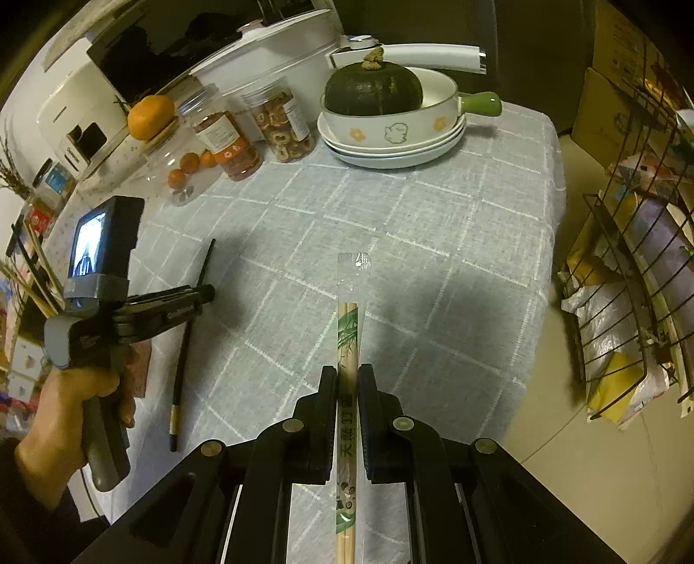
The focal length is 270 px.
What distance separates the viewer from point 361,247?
23.2 centimetres

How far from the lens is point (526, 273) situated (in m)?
0.182

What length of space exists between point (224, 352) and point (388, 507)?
0.193 m

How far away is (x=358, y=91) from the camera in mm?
189

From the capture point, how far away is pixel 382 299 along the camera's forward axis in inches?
8.21

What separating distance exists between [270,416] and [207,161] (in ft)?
1.289

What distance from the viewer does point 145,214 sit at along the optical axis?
50.9 centimetres

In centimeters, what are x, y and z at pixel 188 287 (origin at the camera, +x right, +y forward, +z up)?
(-14.8, 21.4, 1.6)

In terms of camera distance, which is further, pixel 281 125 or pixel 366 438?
pixel 281 125

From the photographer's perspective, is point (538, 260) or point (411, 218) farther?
point (411, 218)

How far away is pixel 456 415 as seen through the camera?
0.162 m

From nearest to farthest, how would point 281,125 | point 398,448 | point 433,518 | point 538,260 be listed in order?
1. point 433,518
2. point 398,448
3. point 538,260
4. point 281,125

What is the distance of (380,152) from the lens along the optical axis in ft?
0.743

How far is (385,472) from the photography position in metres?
0.068

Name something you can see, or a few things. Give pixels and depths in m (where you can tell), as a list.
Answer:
- green pumpkin (373,93): 0.186 m
- clear printed wrapper (348,330)
- wire rack (629,269)

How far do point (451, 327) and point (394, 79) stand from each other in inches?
8.93

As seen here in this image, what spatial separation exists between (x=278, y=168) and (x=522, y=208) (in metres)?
0.297

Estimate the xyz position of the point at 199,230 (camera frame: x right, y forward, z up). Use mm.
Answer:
(-203, 312, 102)
